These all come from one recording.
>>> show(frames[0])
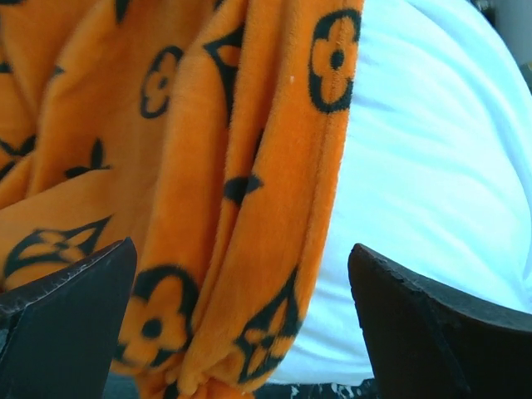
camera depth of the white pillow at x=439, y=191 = 21.4 centimetres
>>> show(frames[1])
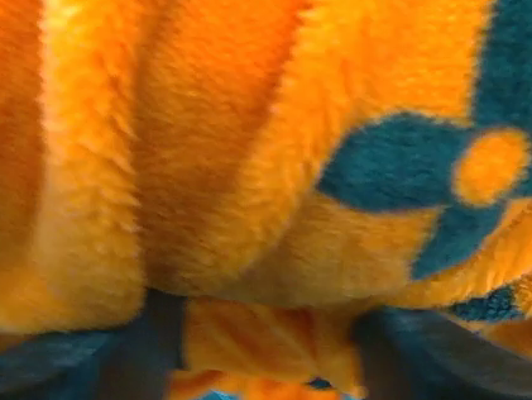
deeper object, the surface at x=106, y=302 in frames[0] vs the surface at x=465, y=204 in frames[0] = the surface at x=465, y=204 in frames[0]
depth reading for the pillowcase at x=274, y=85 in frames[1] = 7.6 centimetres
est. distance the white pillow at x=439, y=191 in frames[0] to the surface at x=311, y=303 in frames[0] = 9.8 centimetres
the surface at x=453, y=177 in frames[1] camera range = 8.4 centimetres
